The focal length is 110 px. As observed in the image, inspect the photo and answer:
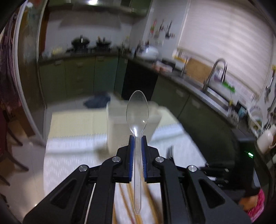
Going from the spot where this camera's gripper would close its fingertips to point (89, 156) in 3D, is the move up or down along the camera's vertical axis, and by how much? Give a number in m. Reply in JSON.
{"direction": "down", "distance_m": 0.104}

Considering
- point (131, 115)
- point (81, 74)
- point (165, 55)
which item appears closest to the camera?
point (131, 115)

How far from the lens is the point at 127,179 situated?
65 millimetres

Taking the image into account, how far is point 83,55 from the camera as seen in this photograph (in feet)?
3.979

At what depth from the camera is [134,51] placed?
1823 mm

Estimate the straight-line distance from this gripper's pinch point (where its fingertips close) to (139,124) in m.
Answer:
0.021

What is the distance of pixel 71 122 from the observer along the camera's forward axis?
0.381 metres

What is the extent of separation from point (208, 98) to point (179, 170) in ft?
3.217

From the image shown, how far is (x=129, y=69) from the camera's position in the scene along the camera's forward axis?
1438 millimetres

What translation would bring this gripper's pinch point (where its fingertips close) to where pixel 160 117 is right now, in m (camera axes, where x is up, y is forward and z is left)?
(0.024, 0.143, -0.061)

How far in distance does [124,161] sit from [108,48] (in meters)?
1.989

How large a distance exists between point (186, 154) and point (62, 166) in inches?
18.17

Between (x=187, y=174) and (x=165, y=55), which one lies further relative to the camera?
(x=165, y=55)

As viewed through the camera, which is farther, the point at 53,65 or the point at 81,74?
the point at 81,74

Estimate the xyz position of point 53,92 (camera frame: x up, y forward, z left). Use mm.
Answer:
(319, 1242, 1291)

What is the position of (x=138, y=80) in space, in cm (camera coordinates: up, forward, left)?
(42.7, 132.9, -2.2)

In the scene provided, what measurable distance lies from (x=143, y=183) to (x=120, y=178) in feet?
0.864

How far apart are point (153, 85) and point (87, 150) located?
1015 mm

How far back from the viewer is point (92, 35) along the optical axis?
1.463 meters

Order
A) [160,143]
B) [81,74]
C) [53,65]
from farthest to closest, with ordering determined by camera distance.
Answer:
[81,74]
[53,65]
[160,143]

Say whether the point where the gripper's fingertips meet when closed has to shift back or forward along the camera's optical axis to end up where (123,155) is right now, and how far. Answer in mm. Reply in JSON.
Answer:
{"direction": "back", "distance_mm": 41}

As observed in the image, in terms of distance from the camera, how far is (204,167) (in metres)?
0.181

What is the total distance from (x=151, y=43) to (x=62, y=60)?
1512 mm

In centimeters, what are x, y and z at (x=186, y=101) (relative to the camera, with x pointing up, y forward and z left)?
(10.9, 87.8, -43.8)

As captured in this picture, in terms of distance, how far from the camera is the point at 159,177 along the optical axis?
6.6 cm

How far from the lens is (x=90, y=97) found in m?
1.762
